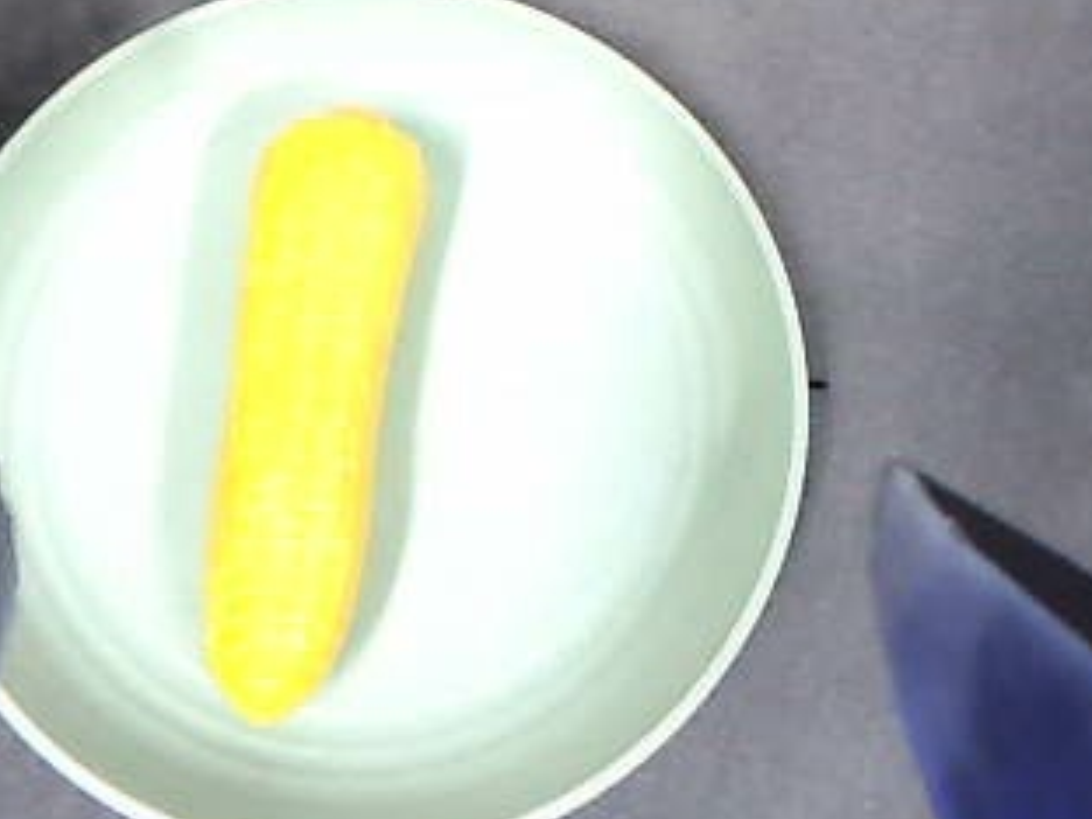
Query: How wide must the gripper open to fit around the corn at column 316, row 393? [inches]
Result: 1.4 inches
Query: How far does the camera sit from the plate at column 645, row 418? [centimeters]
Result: 37.3 centimeters
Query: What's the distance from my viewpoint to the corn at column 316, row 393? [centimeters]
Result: 33.9 centimeters
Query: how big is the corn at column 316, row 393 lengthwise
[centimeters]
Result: 13.5 centimeters
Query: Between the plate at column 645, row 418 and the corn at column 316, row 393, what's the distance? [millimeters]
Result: 83 millimeters
